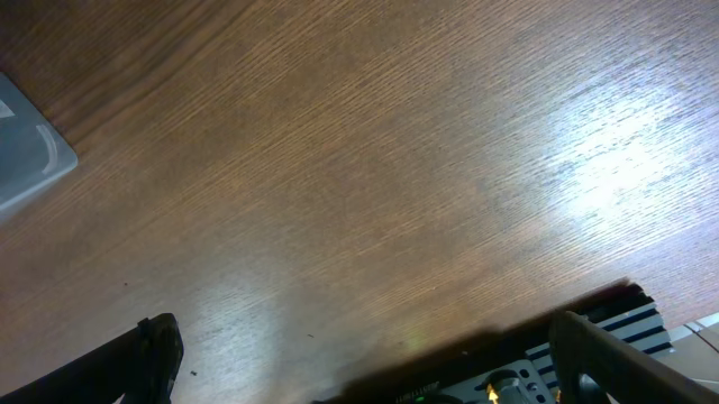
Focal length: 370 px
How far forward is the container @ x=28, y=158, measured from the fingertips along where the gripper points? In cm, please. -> Approx. 13.6 cm
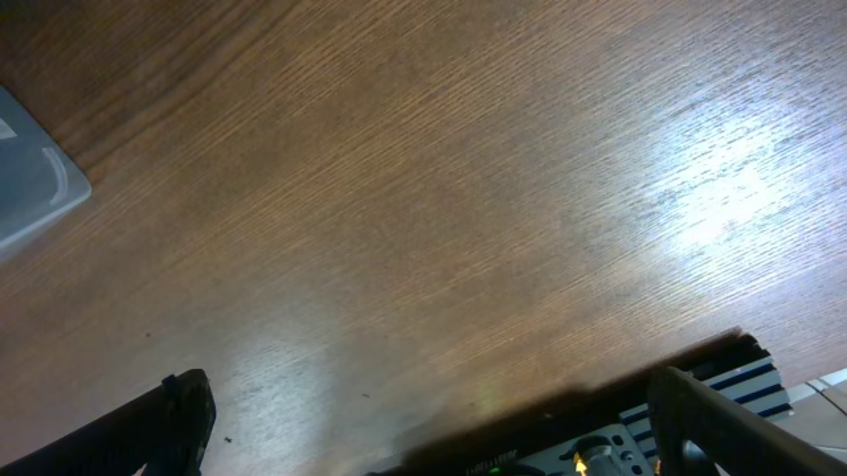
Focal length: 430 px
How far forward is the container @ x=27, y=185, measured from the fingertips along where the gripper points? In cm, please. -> Approx. 16.9 cm
